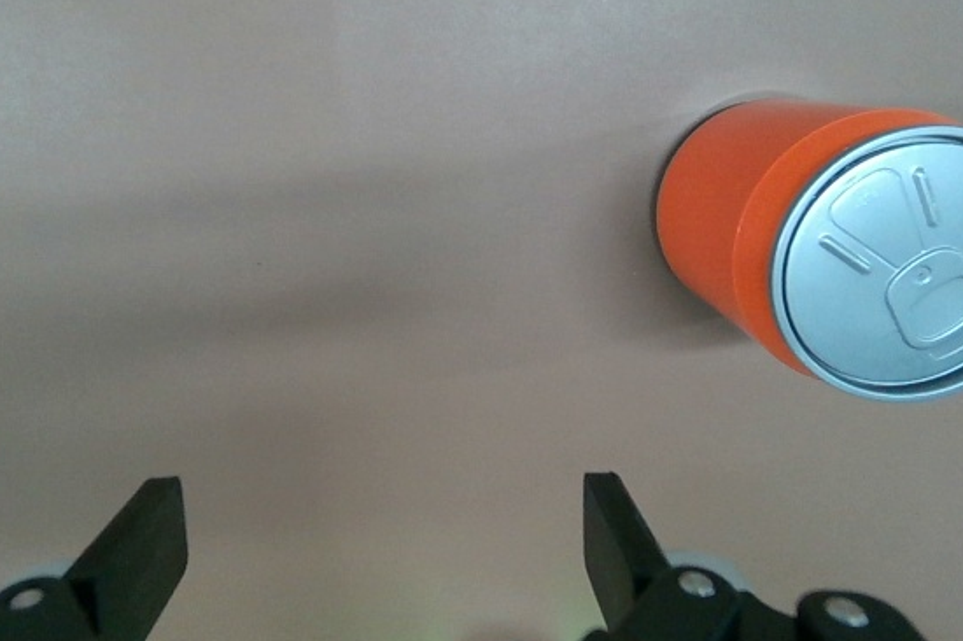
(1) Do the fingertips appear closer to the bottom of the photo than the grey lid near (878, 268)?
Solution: yes
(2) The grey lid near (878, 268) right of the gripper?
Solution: yes
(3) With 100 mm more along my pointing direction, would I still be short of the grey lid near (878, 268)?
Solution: yes
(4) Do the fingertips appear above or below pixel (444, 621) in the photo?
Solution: above
